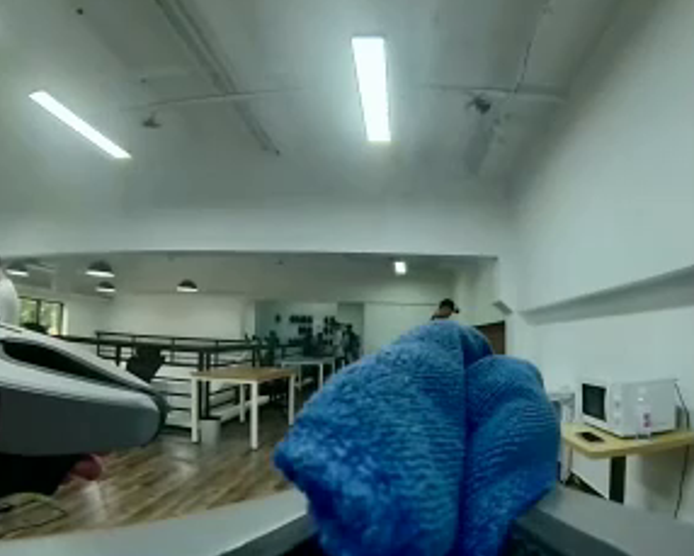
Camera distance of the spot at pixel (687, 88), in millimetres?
1025
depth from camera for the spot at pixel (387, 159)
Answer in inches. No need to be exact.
161
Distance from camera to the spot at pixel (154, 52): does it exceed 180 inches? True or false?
false
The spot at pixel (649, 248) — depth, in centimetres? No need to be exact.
139
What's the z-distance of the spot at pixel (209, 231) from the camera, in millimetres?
4287
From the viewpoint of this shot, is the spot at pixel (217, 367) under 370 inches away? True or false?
true
